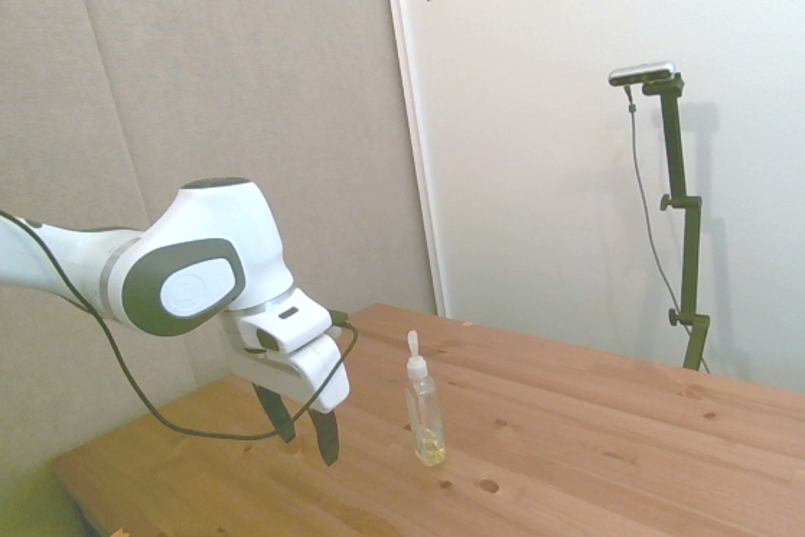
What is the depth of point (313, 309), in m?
0.62
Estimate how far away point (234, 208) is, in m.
0.57
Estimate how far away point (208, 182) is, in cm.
57.5
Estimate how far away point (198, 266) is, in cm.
52.8
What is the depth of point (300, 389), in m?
0.62
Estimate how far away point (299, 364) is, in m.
0.59
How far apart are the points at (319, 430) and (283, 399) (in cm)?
9.9
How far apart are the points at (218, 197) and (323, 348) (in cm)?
18.7
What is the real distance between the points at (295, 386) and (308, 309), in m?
0.09
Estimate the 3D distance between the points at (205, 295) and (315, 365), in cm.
13.1
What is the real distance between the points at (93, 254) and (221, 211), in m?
0.13
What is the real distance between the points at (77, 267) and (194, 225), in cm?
12.9
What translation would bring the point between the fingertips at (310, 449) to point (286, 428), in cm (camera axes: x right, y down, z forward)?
-3.6, -2.1, 1.8
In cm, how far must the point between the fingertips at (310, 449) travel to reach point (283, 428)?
4.7
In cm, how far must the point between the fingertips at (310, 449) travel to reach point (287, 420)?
4.9
